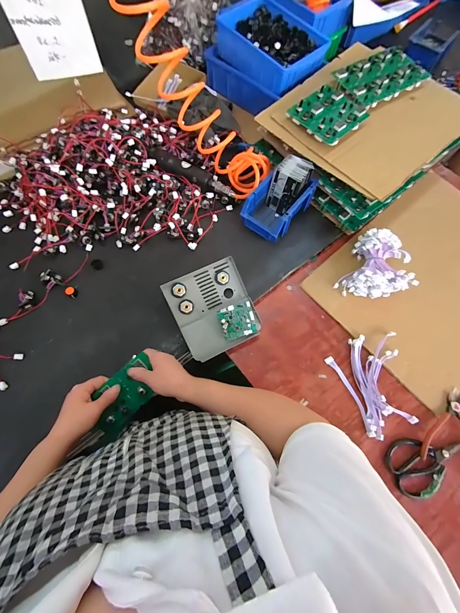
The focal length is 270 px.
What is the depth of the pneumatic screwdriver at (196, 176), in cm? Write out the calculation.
Opposite edges: (148, 152), (234, 196)
True size across the view ≈ 22.8 cm
Size in pixels = √((234 - 148)² + (196 - 152)²) = 97 px
Distance from the camera = focal length × true size / size in pixels = 270 × 22.8 / 97 = 63.5 cm
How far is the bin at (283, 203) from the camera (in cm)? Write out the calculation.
Opposite edges: (311, 163), (252, 231)
True size across the view ≈ 20.2 cm
Size in pixels = √((311 - 252)² + (231 - 163)²) = 90 px
Distance from the camera = focal length × true size / size in pixels = 270 × 20.2 / 90 = 60.6 cm
